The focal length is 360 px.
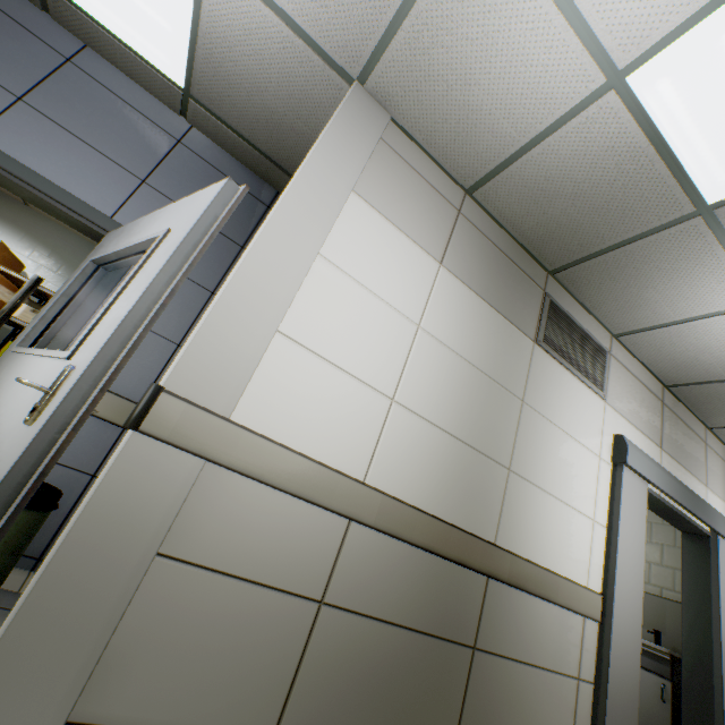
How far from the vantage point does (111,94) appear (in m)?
2.71

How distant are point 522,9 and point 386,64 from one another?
73 cm

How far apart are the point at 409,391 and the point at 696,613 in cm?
391

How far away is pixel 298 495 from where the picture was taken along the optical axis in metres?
1.58

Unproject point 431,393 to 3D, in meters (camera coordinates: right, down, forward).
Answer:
(0.40, 0.18, 2.14)

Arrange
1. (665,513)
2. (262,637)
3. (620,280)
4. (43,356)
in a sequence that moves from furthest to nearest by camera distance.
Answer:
(665,513), (620,280), (43,356), (262,637)

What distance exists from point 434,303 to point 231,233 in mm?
1822

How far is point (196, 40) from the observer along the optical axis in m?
2.38

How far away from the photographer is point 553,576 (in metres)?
2.32

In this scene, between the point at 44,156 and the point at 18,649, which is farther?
the point at 44,156

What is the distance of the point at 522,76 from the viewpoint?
6.31ft

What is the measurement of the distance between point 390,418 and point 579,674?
217 centimetres

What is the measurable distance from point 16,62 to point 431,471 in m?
3.80

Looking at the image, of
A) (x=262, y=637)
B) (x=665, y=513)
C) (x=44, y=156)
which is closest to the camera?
(x=262, y=637)

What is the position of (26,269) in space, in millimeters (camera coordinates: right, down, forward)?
(-4846, -1348, 5230)

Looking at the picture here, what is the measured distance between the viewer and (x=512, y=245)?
2838 millimetres

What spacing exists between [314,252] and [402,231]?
0.68m

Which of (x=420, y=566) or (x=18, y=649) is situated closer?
(x=18, y=649)

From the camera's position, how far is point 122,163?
2666 millimetres

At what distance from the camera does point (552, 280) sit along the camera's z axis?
9.98ft

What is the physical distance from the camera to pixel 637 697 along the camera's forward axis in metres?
2.48

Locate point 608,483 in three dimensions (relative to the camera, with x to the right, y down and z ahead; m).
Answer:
(1.99, 0.98, 2.93)

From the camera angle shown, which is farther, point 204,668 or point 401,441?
point 401,441
